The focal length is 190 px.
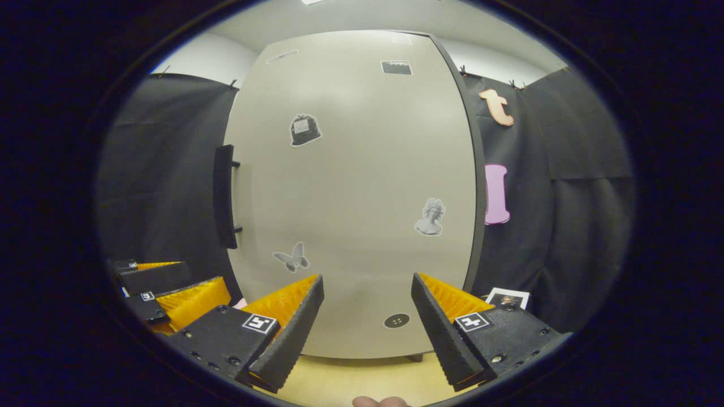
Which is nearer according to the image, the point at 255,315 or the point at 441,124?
the point at 255,315

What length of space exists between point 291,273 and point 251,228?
8.3cm

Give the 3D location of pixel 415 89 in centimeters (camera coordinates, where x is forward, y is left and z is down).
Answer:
(18.0, -6.6, -17.3)

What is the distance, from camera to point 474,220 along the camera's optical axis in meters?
0.195

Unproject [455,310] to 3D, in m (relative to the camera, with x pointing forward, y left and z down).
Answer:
(0.083, -0.055, 0.070)

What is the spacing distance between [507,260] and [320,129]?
0.926 metres

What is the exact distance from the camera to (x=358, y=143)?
18.8 cm

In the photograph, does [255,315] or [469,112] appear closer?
[255,315]

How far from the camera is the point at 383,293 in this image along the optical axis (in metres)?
0.206

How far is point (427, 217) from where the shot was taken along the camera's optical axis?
0.642 ft

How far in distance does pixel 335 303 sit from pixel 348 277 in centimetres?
5.3

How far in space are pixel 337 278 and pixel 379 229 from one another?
0.086m

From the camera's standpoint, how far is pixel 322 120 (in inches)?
7.29

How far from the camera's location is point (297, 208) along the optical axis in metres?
0.196

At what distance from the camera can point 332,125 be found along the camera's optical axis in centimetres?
18.6

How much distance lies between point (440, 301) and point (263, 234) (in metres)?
0.205

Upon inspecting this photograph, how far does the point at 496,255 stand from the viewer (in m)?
0.639

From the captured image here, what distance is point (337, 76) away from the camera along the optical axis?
0.179m

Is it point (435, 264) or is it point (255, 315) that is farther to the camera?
point (435, 264)

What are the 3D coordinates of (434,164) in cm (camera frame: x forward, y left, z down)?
(19.0, -7.9, -5.6)

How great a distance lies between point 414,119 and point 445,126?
4.1 cm
